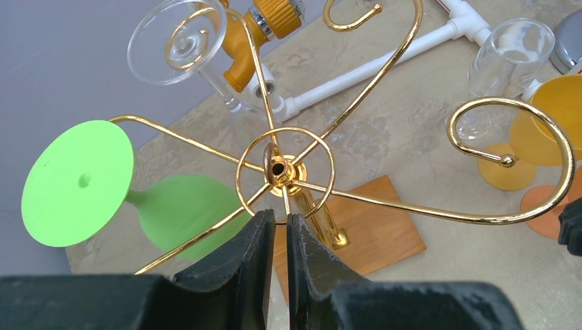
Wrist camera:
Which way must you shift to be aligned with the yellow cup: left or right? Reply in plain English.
Right.

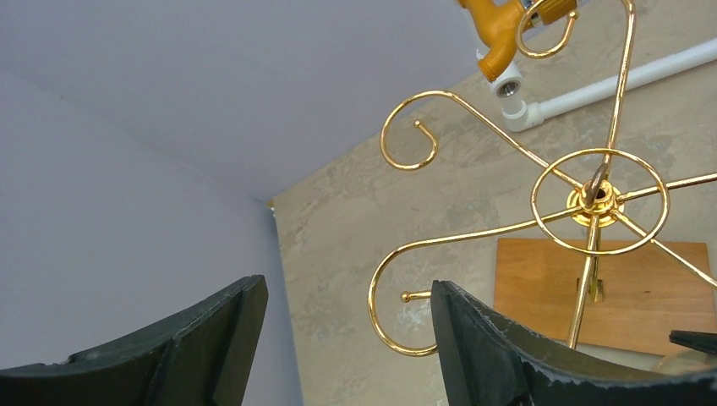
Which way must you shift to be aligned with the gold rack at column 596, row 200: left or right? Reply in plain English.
Right.

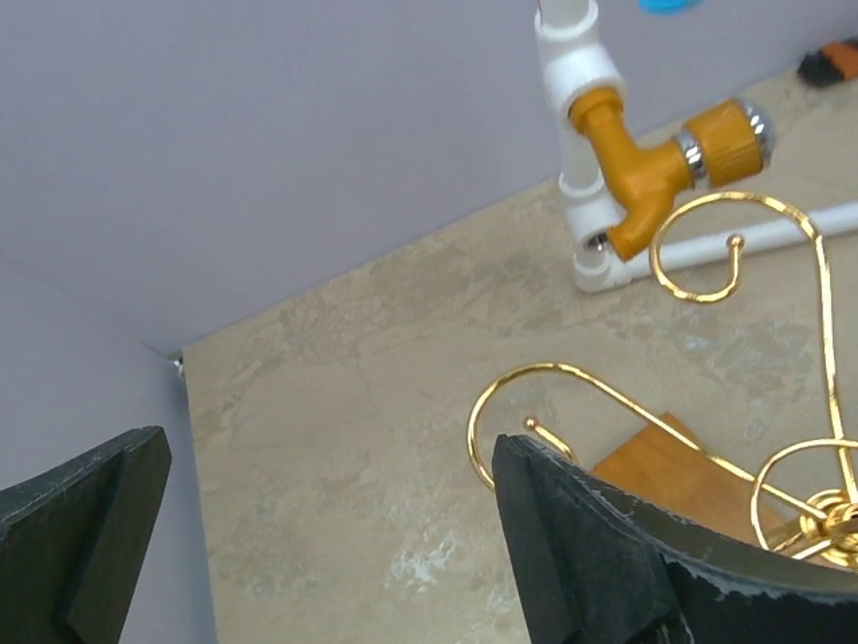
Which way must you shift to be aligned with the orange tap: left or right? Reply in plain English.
Right.

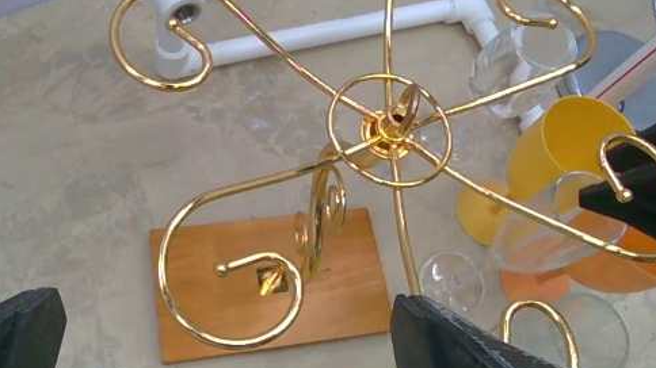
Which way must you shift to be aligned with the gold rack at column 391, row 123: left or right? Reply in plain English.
Right.

